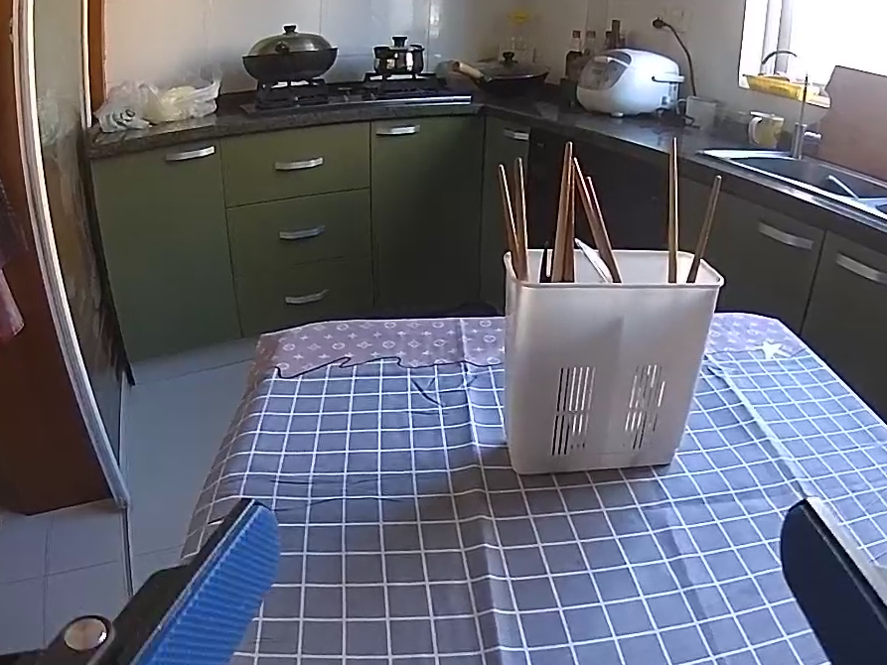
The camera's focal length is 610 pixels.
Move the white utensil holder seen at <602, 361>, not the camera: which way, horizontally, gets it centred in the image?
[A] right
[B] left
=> B
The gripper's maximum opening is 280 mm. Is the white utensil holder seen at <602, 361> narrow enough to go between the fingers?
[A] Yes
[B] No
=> A
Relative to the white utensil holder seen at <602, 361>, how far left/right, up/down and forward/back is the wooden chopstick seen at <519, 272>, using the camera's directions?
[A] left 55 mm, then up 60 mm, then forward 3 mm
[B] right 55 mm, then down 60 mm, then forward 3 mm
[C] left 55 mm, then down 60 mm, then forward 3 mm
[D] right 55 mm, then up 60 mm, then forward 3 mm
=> A
